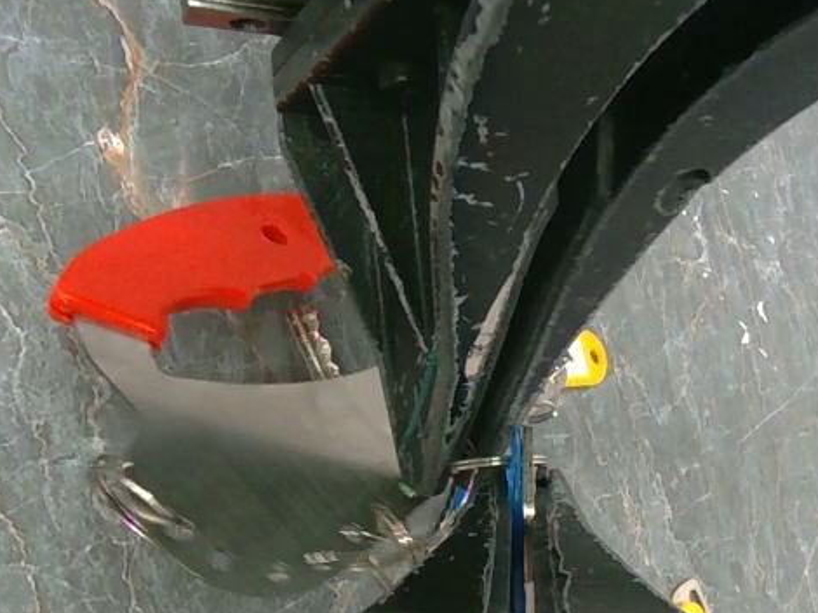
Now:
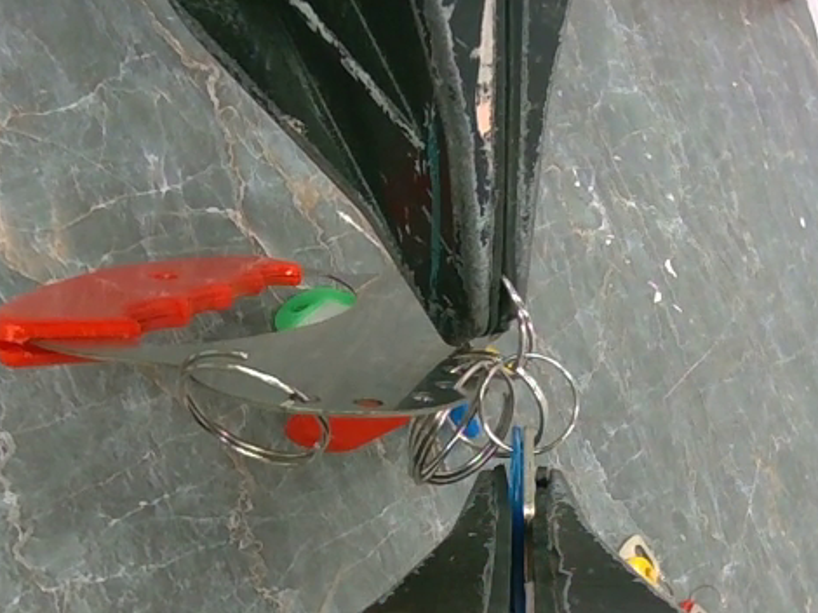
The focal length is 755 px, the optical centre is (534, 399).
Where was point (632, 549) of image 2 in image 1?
[687, 593]
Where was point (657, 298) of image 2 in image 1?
[744, 340]
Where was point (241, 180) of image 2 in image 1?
hidden
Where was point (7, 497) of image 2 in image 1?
[95, 442]
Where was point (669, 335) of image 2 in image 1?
[751, 379]
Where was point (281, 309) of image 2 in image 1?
hidden
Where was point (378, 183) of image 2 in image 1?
moved
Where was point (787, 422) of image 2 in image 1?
out of view
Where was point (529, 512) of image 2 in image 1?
on the gripper
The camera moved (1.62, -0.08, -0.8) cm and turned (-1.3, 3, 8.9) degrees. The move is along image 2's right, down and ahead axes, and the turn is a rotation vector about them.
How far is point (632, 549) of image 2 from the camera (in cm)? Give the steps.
In image 1: (687, 593)
Lens distortion: small
Corrected for the turn = (687, 593) rotated by (1.3, -3, -8.9) degrees = (672, 551)
Parallax in x = 672 - 632 = 40 px
Pixels from centre = 672 - 534 = 138 px
Depth = (focal length · move right - pixels from centre · move ahead) / parallax = (755 · 1.62 - 138 · (-0.8)) / 40 = (1223.1 - (-110.4)) / 40 = 1333.5 / 40 = 33.3 cm
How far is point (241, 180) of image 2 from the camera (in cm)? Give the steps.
In image 1: hidden, so can't triangulate
Estimated depth ≈ 23.3 cm
